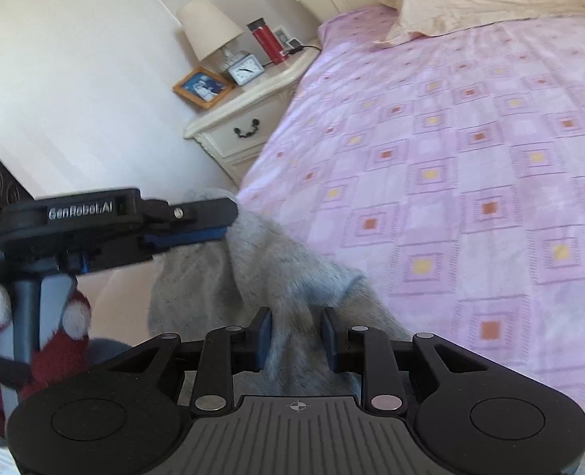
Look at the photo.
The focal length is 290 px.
Of the pair the spot at pixel <149, 348> and the spot at pixel <321, 230>, the one farther out is the spot at pixel <321, 230>.
The picture puts the spot at pixel <347, 462> at a depth of 1.6 inches.
Depth-wise, the spot at pixel <495, 59> exceeds the spot at pixel <455, 167> by 2.6 inches.
The distance from the camera to the spot at pixel <458, 20> is 16.1 inches.
The spot at pixel <505, 251> is at a depth of 5.8 inches.
